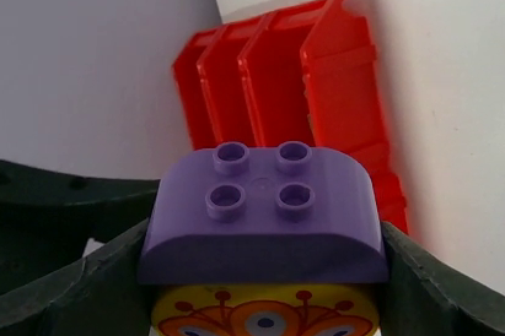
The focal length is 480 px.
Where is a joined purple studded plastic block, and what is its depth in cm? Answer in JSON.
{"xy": [283, 215], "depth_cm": 11.4}
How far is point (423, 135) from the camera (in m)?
0.425
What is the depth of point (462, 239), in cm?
43.1
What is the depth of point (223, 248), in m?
0.112
